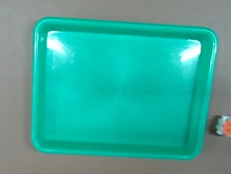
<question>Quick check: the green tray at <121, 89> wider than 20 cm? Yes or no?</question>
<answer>yes</answer>
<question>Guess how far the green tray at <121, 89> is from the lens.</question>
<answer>55.4 cm</answer>
